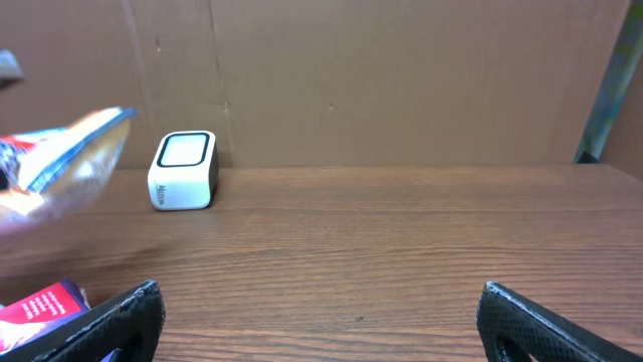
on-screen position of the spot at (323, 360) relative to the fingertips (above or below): below
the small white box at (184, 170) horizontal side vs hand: left
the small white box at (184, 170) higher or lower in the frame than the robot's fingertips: higher
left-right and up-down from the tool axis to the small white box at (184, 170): 0.202 meters to the left and 0.117 meters down
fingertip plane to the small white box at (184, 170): 0.373 meters
